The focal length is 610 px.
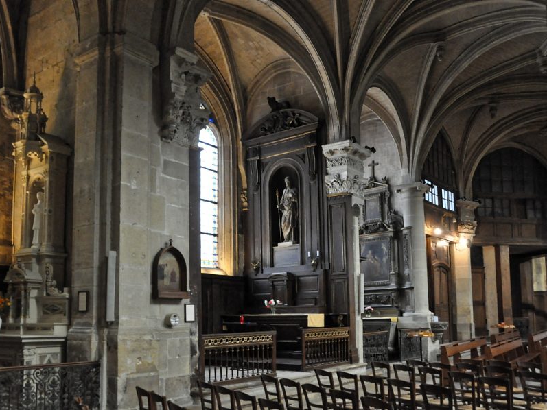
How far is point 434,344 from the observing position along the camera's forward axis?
1903 centimetres

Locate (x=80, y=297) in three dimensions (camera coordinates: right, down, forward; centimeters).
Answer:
(-295, 141, 933)

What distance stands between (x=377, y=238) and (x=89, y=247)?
12643mm

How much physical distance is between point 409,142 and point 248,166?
5.47 metres

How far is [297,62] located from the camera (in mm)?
15740

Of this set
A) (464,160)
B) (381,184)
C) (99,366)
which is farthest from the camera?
(464,160)

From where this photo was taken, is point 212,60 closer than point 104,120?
No

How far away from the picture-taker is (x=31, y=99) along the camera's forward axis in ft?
34.3

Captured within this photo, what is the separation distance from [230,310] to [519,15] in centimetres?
1077

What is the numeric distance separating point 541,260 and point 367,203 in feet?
55.7

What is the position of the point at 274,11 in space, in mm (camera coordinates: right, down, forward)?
(15, -4606, 14565)

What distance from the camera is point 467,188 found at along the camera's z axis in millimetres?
25016

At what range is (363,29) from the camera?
49.0 feet

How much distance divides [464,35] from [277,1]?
6170 millimetres

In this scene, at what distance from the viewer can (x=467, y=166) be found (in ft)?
81.7

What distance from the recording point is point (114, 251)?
9.12 m

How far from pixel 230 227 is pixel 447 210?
10.1 meters

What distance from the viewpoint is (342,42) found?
15.3m

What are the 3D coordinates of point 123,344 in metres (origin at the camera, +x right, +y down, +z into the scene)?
(-2.19, 2.04, 8.92)

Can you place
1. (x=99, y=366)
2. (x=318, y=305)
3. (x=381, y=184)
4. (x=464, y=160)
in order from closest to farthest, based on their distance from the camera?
(x=99, y=366) → (x=318, y=305) → (x=381, y=184) → (x=464, y=160)

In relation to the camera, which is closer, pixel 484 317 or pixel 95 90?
pixel 95 90

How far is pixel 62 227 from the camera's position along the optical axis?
10.1 meters

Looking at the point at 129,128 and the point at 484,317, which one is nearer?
the point at 129,128
